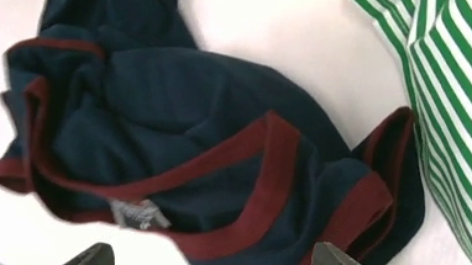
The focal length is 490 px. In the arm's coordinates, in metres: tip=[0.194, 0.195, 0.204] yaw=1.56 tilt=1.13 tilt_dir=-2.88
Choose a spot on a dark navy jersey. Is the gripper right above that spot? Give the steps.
Dark navy jersey: at (145, 131)
Where the gripper would land: (356, 261)
Error right in the image ≈ -0.121 m
Error up in the image ≈ 0.085 m
Image right, in the arm's axes = (cos(yaw), sin(yaw)) = (cos(1.56), sin(1.56)) = (0.011, 1.000)
Image up, in the arm's axes = (-sin(yaw), cos(yaw)) = (-1.000, 0.011)
Move = error right · image right + error up · image up = -0.121 · (0.011, 1.000) + 0.085 · (-1.000, 0.011) = (-0.086, -0.120) m
Target = tip + move = (0.194, 0.195) + (-0.086, -0.120) = (0.108, 0.075) m
Length of the move = √((-0.086)² + (-0.120)²) = 0.148 m
Lined up (within 0.02 m)? 0.148 ≥ 0.02, so no
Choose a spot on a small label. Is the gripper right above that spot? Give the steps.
Small label: at (142, 215)
Where the gripper would land: (356, 261)
Error right in the image ≈ -0.132 m
Error up in the image ≈ 0.031 m
Image right, in the arm's axes = (cos(yaw), sin(yaw)) = (cos(1.56), sin(1.56)) = (0.011, 1.000)
Image up, in the arm's axes = (-sin(yaw), cos(yaw)) = (-1.000, 0.011)
Move = error right · image right + error up · image up = -0.132 · (0.011, 1.000) + 0.031 · (-1.000, 0.011) = (-0.032, -0.132) m
Target = tip + move = (0.194, 0.195) + (-0.032, -0.132) = (0.162, 0.063) m
Length of the move = √((-0.032)² + (-0.132)²) = 0.136 m
Lined up (within 0.02 m)? 0.136 ≥ 0.02, so no
